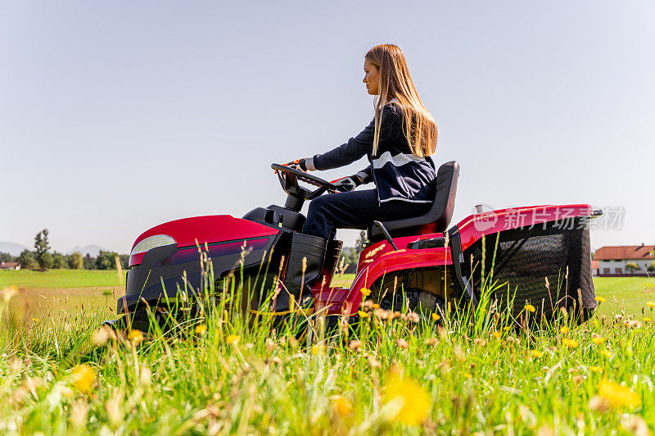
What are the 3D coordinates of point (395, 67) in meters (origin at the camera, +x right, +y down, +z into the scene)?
(0.45, -0.99, 3.20)

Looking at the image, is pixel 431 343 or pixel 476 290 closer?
pixel 431 343

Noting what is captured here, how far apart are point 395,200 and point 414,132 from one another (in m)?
0.48

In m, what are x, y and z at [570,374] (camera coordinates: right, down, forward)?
(0.97, 0.62, 1.93)

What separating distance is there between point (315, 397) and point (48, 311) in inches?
135

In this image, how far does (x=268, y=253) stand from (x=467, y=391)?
171 cm

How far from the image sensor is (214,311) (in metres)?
2.18

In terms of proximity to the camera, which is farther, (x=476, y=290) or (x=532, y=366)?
(x=476, y=290)

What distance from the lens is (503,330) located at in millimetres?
2662

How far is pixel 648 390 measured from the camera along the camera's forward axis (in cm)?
174

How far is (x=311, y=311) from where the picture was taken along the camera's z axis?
9.66 feet

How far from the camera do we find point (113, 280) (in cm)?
263

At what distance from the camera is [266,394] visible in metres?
1.41

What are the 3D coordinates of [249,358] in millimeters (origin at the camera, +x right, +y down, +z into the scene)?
(-271, 486, 1675)

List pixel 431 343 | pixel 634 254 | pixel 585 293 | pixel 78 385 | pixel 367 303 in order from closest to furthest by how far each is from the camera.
pixel 78 385 → pixel 431 343 → pixel 367 303 → pixel 585 293 → pixel 634 254

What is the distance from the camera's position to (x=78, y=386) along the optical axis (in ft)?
4.68

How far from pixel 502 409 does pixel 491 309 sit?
1003 millimetres

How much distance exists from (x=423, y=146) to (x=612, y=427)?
6.67 feet

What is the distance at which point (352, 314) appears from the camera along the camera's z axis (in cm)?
283

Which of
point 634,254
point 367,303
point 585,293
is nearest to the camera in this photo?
point 367,303

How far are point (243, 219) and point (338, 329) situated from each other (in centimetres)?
94

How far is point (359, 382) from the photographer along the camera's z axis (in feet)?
5.71

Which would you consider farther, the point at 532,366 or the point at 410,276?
the point at 410,276
